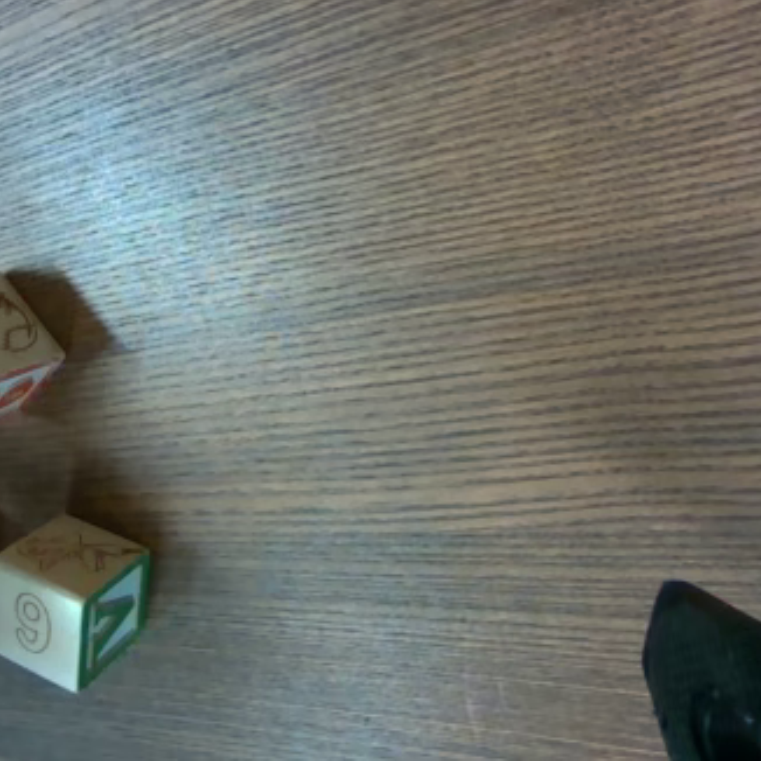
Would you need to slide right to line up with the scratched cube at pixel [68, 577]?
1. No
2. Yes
1
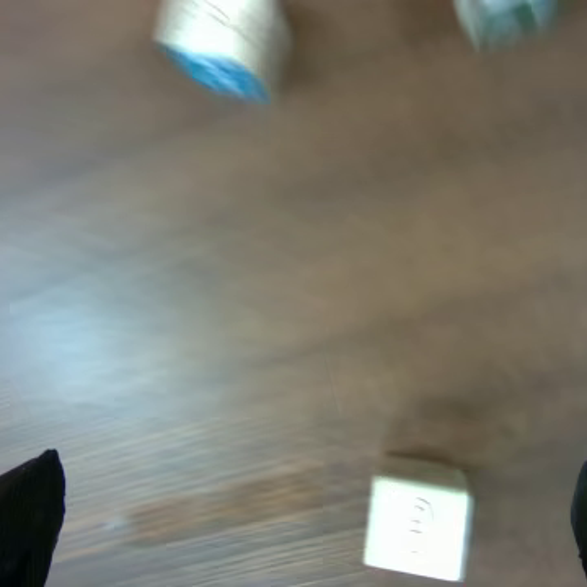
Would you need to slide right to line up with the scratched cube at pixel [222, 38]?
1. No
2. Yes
1
